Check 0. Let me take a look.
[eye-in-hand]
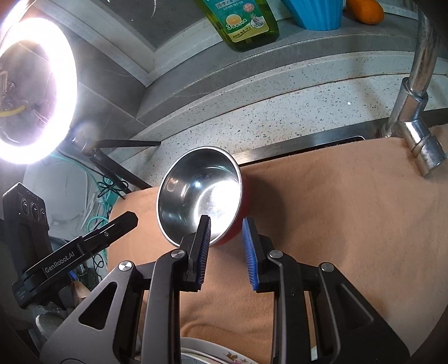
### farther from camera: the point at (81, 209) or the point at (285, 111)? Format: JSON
{"value": "point at (81, 209)"}

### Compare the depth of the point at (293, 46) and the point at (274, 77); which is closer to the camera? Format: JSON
{"value": "point at (293, 46)"}

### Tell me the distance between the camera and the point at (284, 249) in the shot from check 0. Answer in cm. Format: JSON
{"value_cm": 15.8}

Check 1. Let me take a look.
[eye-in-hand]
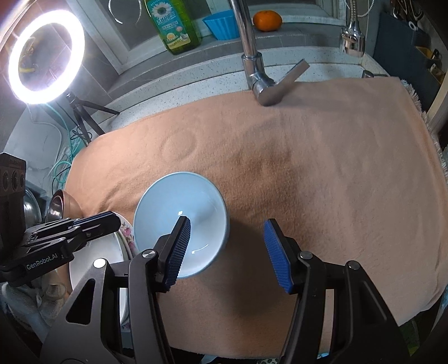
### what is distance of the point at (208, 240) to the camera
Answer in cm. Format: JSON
{"value_cm": 16.4}

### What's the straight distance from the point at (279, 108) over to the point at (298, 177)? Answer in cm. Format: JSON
{"value_cm": 11.7}

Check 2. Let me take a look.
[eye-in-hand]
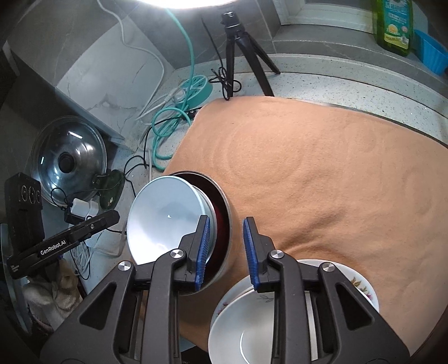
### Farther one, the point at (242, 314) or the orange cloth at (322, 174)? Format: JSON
{"value": "orange cloth at (322, 174)"}

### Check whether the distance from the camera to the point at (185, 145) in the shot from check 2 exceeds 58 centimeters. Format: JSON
{"value": false}

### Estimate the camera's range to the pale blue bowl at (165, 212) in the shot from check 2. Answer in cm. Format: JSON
{"value_cm": 18.3}

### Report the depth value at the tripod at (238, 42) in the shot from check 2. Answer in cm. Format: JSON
{"value_cm": 21.7}

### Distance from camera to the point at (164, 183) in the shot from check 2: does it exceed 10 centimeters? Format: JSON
{"value": true}

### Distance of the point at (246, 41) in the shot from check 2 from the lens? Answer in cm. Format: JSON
{"value_cm": 21.5}

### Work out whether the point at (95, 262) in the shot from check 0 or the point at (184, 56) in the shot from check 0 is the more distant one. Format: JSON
{"value": "point at (95, 262) in the shot from check 0"}

